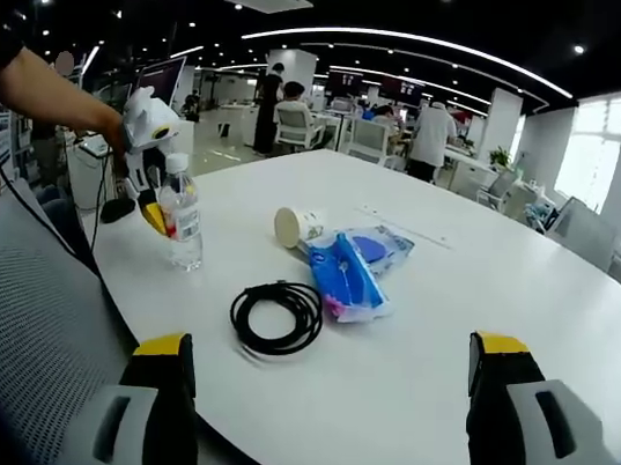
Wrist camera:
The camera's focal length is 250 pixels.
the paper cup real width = 56 millimeters.
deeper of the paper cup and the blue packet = The paper cup.
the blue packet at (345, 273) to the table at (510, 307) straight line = 359 millimeters.
